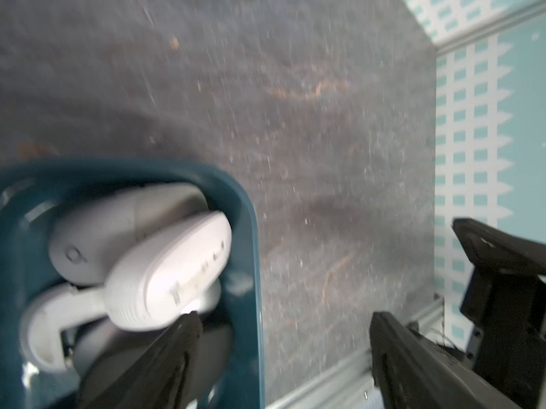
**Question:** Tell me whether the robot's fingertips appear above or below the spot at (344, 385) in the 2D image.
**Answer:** In the 2D image, the robot's fingertips are above the spot at (344, 385).

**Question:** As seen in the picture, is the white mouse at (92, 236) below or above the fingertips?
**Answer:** The white mouse at (92, 236) appears above the fingertips in the picture.

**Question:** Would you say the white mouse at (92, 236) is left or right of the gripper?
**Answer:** Left.

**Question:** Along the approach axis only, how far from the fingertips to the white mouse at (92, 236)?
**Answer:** The white mouse at (92, 236) is 0.062 meters ahead.

